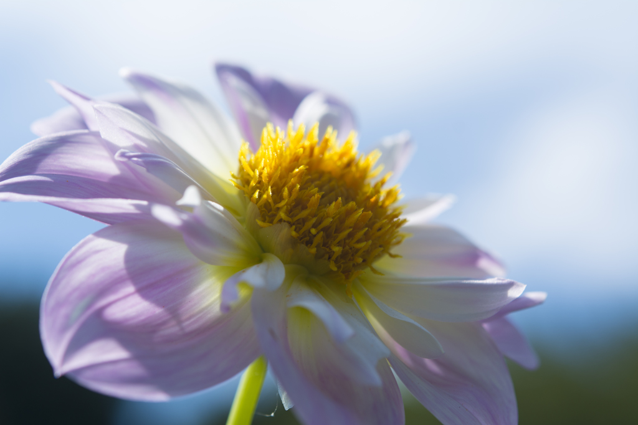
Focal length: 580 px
| estimated 3D distance, the pink-tinged petal located at (141, 316) to the white petal located at (444, 296) | 44 mm |
| distance camera to pixel (342, 258) | 91 mm |
| pixel (310, 230) depth value | 87 mm |
| the white petal located at (444, 296) depth value | 88 mm |
| the pink-tinged petal located at (141, 316) depth estimate | 71 mm |
